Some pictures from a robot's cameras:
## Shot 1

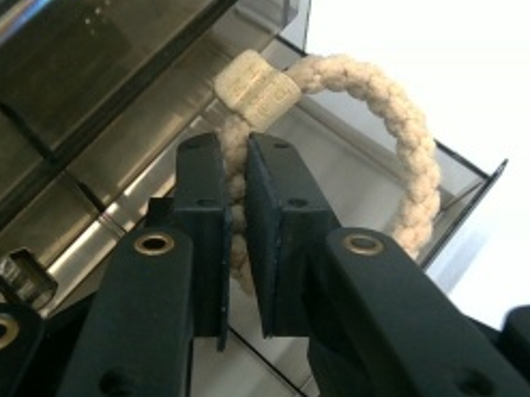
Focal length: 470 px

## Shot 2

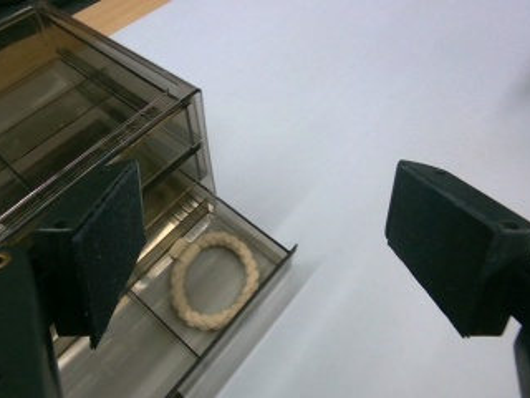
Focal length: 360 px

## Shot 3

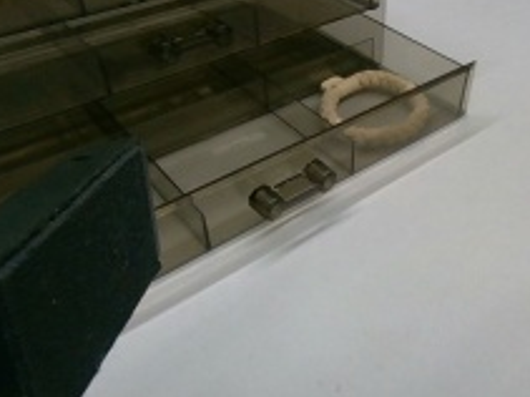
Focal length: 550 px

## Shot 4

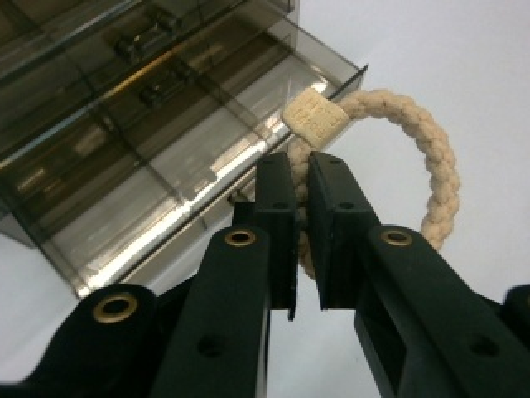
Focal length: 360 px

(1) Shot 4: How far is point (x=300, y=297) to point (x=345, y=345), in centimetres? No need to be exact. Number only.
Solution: 3
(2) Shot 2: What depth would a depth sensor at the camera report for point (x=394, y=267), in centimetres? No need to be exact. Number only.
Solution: 23
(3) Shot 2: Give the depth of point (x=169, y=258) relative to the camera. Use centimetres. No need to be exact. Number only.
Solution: 23
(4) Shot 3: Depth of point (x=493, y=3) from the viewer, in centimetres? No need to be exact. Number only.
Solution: 39
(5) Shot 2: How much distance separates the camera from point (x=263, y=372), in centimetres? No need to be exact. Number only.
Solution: 20
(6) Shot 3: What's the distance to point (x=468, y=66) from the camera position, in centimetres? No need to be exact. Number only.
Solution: 25
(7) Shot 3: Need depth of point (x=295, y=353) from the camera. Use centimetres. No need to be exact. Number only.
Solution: 18
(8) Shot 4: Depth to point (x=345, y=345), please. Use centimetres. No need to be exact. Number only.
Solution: 19
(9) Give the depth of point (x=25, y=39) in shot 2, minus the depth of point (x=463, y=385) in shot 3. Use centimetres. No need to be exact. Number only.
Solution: 4
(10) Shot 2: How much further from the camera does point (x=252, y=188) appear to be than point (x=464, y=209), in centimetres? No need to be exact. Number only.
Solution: 18
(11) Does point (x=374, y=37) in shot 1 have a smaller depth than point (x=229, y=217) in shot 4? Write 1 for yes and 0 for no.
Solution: 1
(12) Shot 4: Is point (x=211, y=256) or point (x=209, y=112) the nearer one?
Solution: point (x=211, y=256)
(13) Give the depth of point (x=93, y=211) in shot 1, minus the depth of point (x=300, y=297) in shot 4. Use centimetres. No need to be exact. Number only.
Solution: -10
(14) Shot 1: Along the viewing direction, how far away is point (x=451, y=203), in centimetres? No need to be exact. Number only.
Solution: 16
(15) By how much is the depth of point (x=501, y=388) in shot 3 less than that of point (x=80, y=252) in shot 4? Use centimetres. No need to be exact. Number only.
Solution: 6
